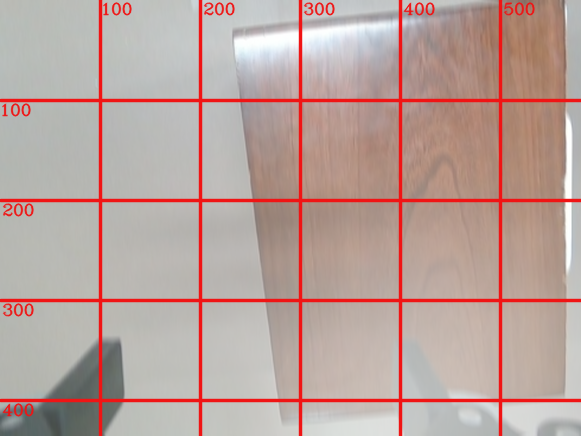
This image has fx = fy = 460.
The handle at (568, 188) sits 32.2 centimeters from the gripper's fingertips.
